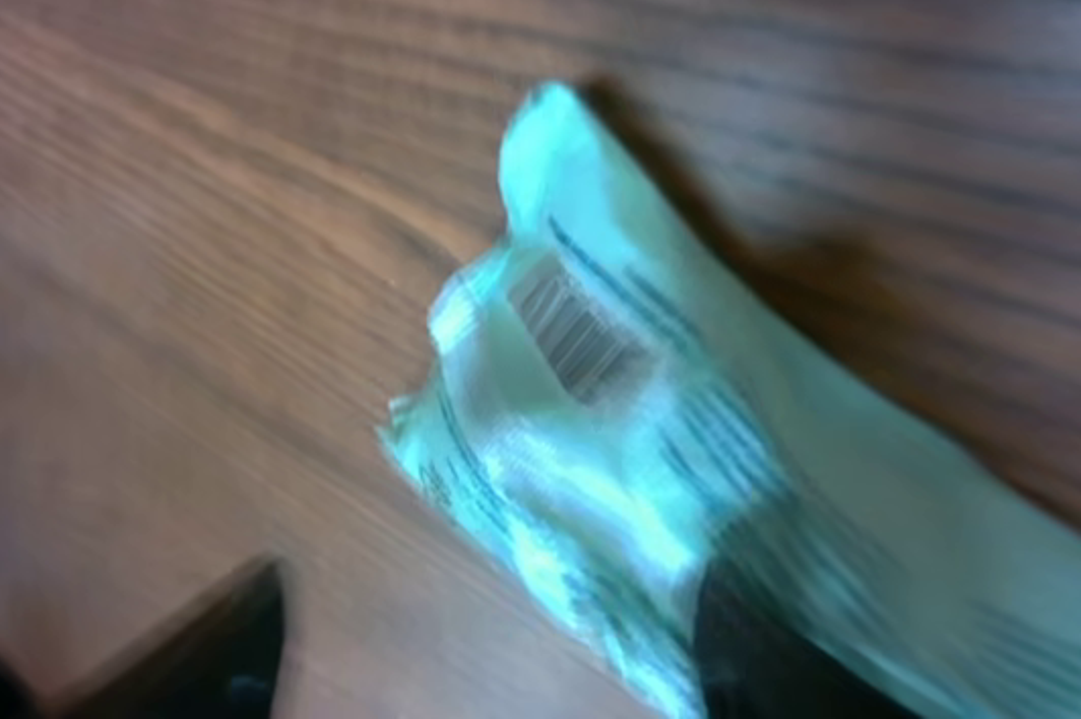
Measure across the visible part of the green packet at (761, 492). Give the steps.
True size ≈ 6.2 cm
Edge pixels: (612, 667), (858, 380)
Size in pixels = sqrt((858 - 612)^2 + (667 - 380)^2) = 378 px
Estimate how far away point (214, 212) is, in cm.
16.4
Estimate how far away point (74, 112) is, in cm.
17.5
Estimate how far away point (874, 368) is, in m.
0.11
